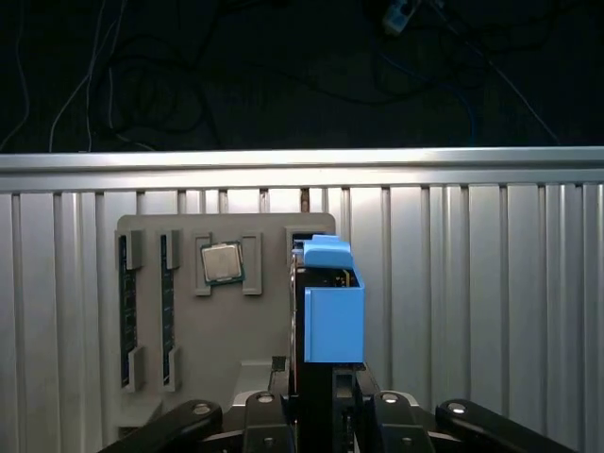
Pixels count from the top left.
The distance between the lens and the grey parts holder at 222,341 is 0.357 metres.
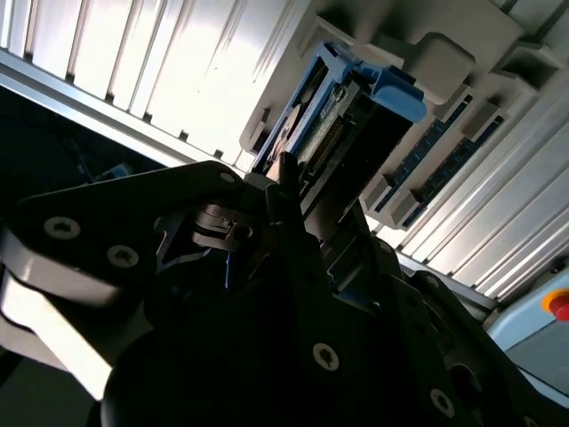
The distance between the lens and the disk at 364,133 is 0.120 metres.
